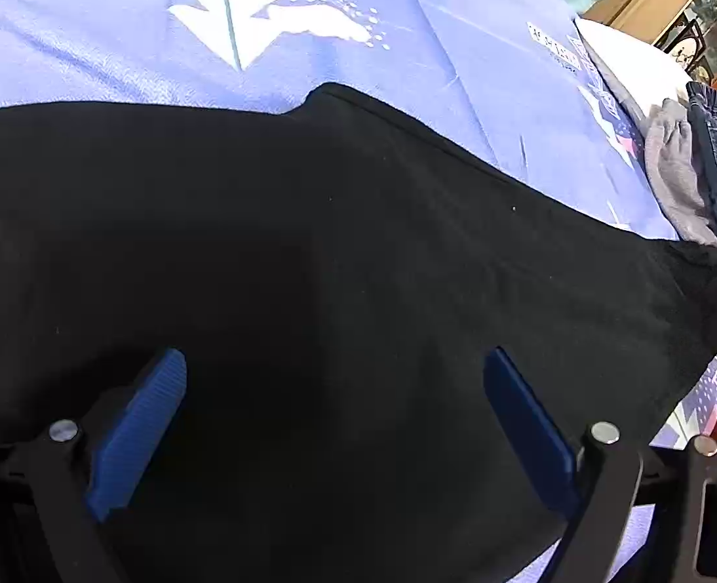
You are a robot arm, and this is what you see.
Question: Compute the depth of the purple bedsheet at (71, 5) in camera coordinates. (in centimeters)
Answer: Its depth is about 14.6 cm.

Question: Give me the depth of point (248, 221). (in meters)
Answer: It's about 0.141 m away.

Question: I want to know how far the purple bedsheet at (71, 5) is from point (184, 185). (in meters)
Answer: approx 0.165 m

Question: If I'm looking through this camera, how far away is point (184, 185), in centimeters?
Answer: Close to 13.1 cm.

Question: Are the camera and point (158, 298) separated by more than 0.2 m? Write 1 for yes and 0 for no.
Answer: 0

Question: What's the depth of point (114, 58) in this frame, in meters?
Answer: Approximately 0.153 m.

